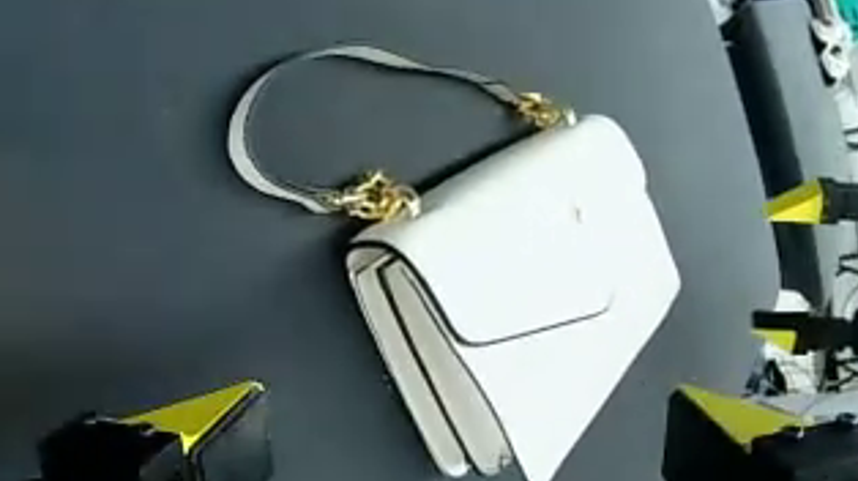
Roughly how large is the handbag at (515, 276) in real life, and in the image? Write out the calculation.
Real size ≈ 22.7 cm
Edge pixels: (360, 47), (602, 404)
Apparent size = √((602 − 360)² + (404 − 47)²) = 431 px
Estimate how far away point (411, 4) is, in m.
0.321
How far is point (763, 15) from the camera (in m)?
1.113
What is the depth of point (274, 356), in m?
0.228
